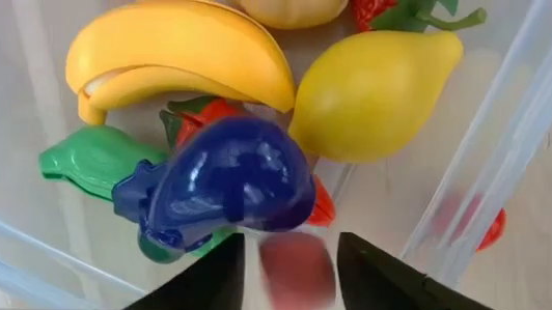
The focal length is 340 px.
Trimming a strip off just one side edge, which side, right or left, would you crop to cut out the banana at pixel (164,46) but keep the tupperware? right
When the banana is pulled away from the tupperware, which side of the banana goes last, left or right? left
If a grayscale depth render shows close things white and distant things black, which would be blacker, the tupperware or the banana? the tupperware
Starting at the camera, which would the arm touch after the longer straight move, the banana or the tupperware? the tupperware
